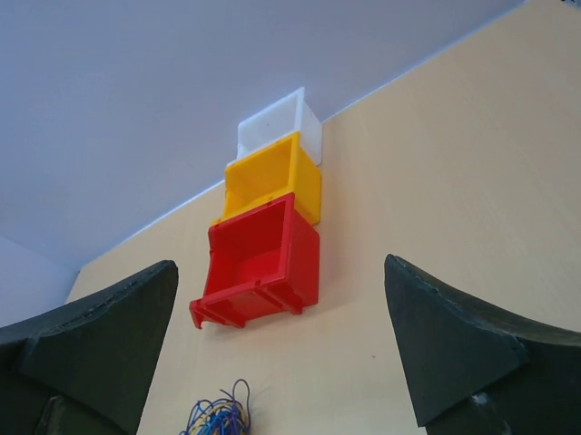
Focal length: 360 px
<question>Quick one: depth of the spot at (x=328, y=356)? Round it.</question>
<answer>37 cm.</answer>
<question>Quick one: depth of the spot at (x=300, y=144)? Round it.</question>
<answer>50 cm.</answer>
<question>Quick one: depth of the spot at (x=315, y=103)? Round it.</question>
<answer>62 cm.</answer>
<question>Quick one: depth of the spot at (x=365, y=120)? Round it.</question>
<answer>57 cm.</answer>
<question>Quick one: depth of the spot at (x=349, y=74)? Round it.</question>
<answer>58 cm.</answer>
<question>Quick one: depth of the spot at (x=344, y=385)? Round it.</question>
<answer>34 cm.</answer>
